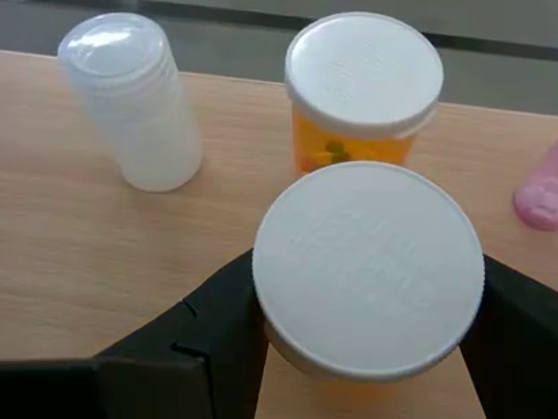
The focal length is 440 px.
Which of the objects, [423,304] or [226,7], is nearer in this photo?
[423,304]

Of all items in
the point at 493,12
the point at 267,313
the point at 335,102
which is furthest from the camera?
the point at 493,12

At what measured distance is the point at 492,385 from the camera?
80mm

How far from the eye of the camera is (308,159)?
145mm

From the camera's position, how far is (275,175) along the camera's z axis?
0.181 m

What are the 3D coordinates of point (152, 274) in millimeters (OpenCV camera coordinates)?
(-45, 23, 164)

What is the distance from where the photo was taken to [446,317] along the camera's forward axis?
80 millimetres

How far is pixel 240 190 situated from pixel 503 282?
0.116 meters

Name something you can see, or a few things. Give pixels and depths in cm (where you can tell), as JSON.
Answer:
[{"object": "clear bottle", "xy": [130, 101]}, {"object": "white cap", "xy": [369, 273], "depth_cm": 8.4}]

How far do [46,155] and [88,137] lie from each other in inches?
0.68

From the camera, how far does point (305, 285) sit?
84mm

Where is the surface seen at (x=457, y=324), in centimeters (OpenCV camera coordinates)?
(3.3, 2.1, 7.9)

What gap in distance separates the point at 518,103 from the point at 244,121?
1.419 m

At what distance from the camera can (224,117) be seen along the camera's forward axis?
0.645 ft

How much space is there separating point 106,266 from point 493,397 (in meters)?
0.134

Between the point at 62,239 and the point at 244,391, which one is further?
the point at 62,239

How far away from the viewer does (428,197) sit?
0.299 feet

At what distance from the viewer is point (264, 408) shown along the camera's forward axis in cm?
14.1
